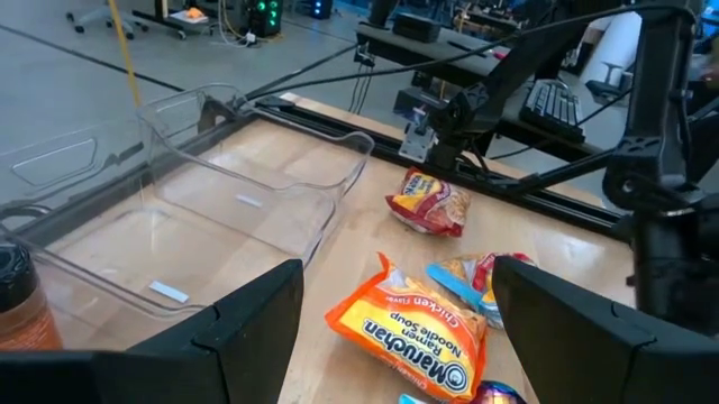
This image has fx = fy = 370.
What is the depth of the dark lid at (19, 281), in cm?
22.3
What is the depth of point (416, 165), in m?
0.669
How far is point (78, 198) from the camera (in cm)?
37.2
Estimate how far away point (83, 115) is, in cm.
215.4
